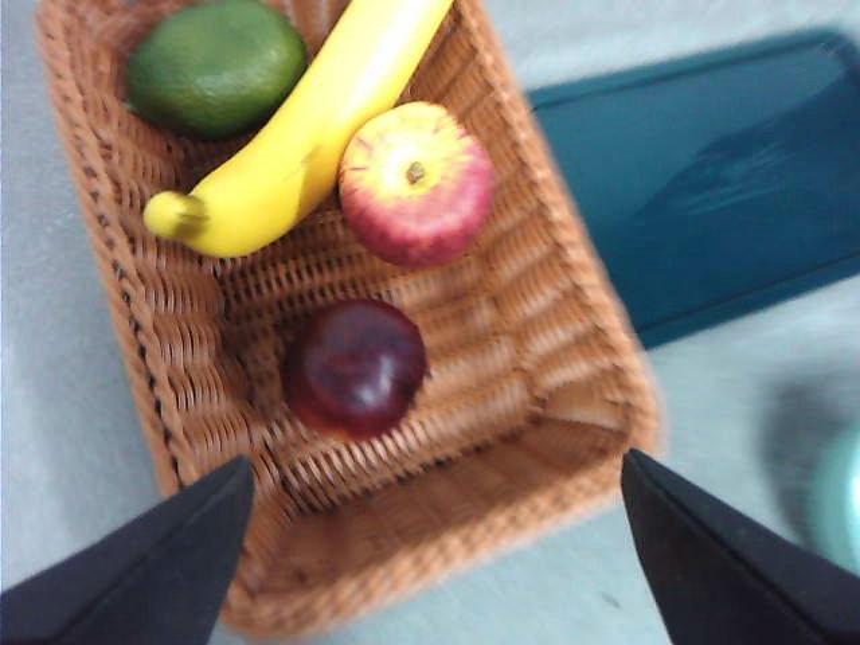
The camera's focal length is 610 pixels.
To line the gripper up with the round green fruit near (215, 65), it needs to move 9.9 centimetres to the left.
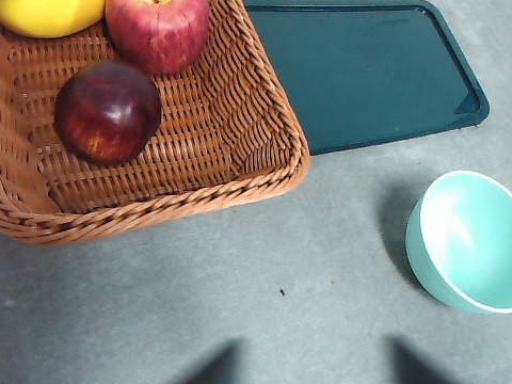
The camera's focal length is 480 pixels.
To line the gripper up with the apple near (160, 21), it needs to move 10.4 centimetres to the left.
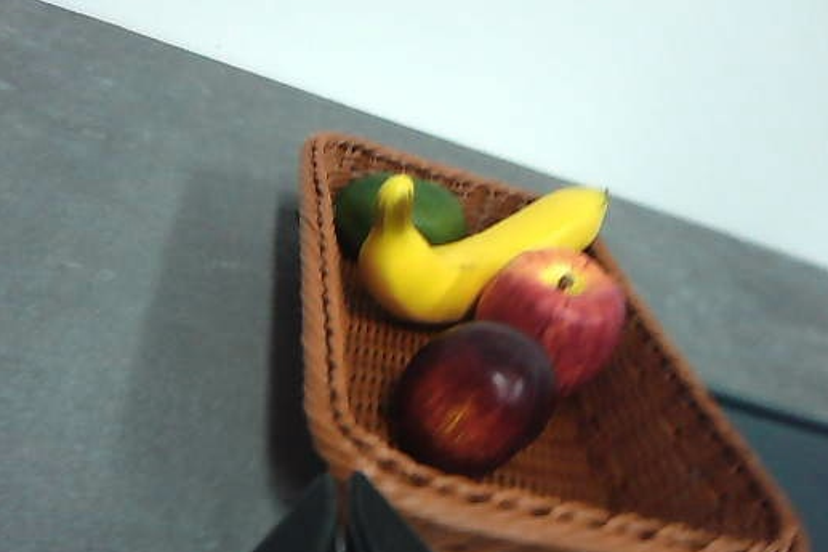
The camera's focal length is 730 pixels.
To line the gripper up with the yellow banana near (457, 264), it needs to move 5.9 centimetres to the right.
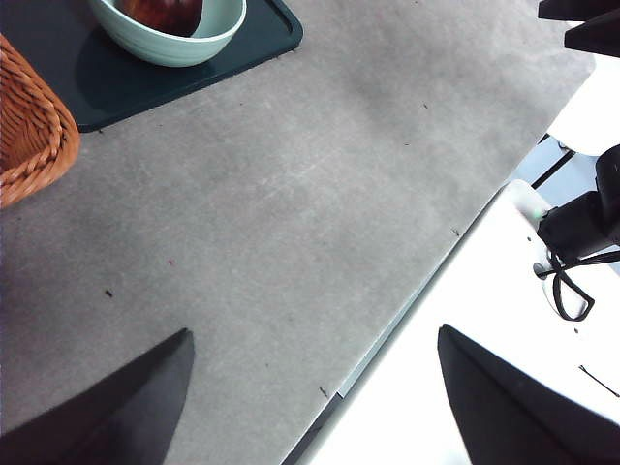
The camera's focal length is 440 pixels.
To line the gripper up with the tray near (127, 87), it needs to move 14.8 centimetres to the left.
